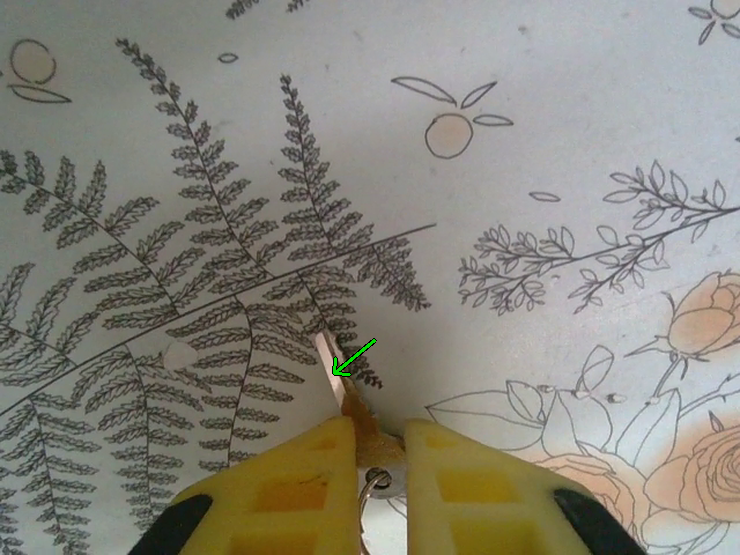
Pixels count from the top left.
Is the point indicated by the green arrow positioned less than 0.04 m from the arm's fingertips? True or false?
true
